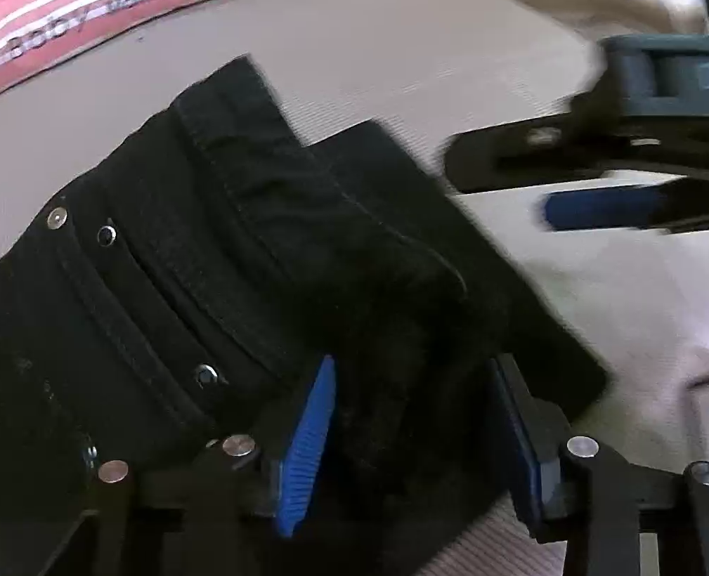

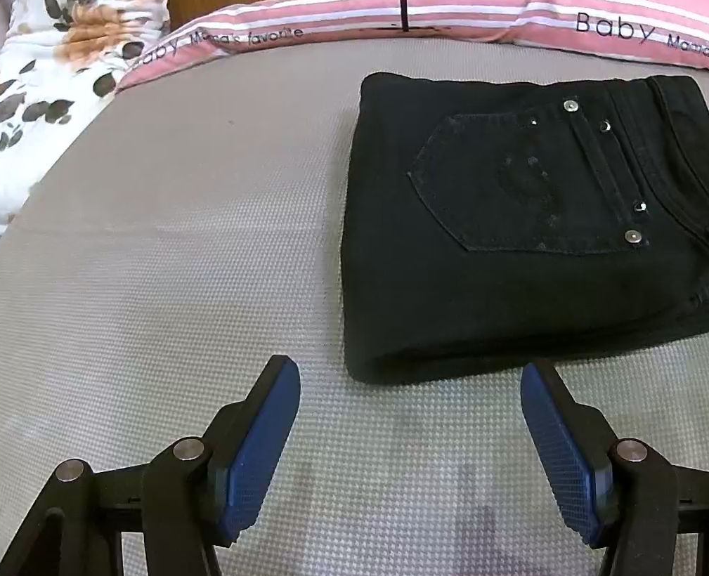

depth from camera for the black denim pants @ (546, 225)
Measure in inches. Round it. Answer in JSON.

{"result_in": 9}

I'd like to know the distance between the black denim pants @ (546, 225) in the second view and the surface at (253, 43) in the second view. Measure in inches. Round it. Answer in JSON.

{"result_in": 17}

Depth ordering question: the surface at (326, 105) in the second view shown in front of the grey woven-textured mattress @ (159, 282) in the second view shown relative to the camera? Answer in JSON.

{"result": false}

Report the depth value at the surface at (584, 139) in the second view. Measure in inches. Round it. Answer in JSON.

{"result_in": 9}

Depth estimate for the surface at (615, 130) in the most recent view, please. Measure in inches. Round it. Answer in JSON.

{"result_in": 9}

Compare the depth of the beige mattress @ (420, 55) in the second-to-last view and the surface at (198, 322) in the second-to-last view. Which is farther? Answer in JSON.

{"result": "beige mattress @ (420, 55) in the second-to-last view"}

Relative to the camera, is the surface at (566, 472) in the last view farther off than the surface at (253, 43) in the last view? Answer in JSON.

{"result": false}

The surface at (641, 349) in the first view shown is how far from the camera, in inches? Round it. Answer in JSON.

{"result_in": 8}

